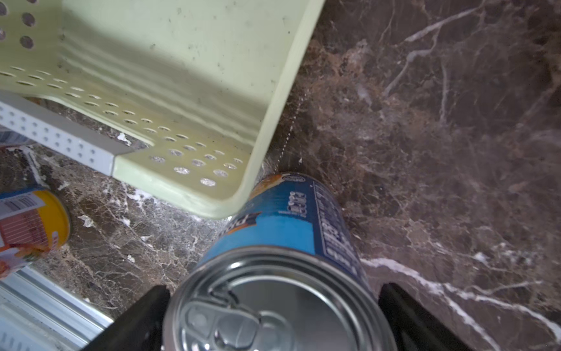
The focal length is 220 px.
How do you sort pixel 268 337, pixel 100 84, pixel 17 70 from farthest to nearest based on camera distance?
pixel 100 84, pixel 17 70, pixel 268 337

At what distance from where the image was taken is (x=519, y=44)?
14.6 cm

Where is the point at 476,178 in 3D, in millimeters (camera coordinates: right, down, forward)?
(144, 2, 167)

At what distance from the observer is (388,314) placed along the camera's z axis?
9.2cm

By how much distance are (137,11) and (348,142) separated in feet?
0.621

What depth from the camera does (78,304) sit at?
234 mm

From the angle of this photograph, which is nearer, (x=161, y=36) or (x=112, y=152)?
(x=112, y=152)

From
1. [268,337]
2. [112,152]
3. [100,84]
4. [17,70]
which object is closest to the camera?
[268,337]

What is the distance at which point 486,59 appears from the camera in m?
0.150

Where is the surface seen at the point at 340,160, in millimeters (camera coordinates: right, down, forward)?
(47, -11, 173)

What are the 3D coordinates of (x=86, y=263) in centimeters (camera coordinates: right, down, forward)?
(-20.6, 8.7, 22.2)

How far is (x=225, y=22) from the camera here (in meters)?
0.159

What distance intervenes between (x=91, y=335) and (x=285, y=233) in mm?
313

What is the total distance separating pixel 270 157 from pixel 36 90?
0.156 meters

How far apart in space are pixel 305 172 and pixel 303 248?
10.7 centimetres

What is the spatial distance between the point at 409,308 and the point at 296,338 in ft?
0.137

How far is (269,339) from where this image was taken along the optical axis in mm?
76

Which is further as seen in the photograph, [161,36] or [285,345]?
[161,36]

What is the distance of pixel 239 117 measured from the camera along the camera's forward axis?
6.82 inches

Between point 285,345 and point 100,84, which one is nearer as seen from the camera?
point 285,345

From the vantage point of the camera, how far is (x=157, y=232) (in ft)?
0.670

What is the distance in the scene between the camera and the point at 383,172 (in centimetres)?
17.2
